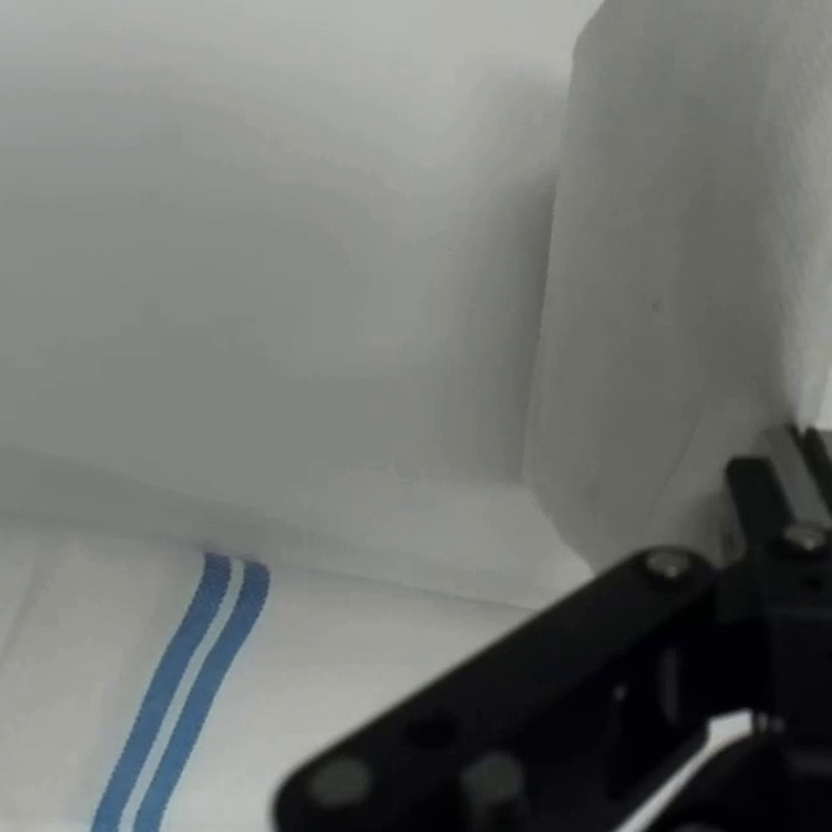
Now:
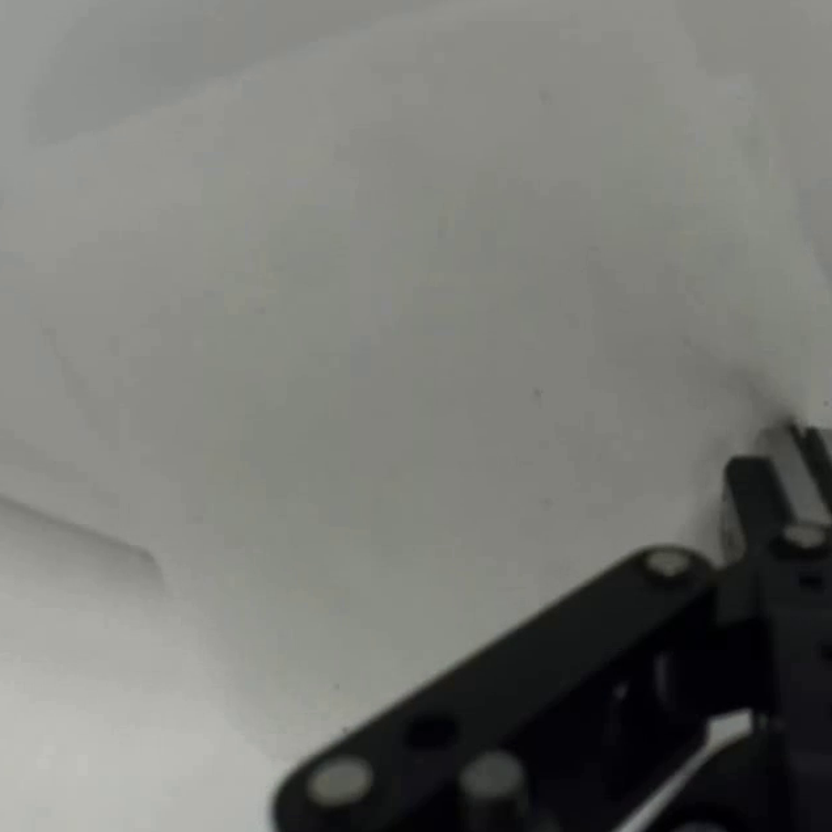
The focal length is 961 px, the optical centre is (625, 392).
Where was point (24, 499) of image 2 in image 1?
[298, 568]
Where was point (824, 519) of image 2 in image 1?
on the gripper
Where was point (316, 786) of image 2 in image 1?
on the gripper
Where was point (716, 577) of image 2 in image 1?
on the gripper
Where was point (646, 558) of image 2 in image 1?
on the gripper
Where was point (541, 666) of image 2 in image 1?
on the gripper
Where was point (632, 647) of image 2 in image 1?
on the gripper
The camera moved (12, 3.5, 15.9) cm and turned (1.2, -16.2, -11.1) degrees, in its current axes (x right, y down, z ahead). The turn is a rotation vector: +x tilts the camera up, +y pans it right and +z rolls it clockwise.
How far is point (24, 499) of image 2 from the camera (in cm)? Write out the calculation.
Same point in image 1: (298, 568)
Lens distortion: small
Without the rotation = (298, 568) rotated by (-1.2, 16.2, 11.1) degrees = (552, 541)
Shift in x = 552 - 24 = 528 px
Pixels from centre = 552 - 625 = -73 px
Depth = (focal length * move right - pixels from centre * move ahead) / shift = (961 * 12 - (-73) * 15.9) / 528 = (11532 - (-1160.7)) / 528 = 12692.7 / 528 = 24.0 cm
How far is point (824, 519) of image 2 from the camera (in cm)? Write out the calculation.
Same point in image 1: it moves with the camera, so can't triangulate
Depth: about 13.7 cm
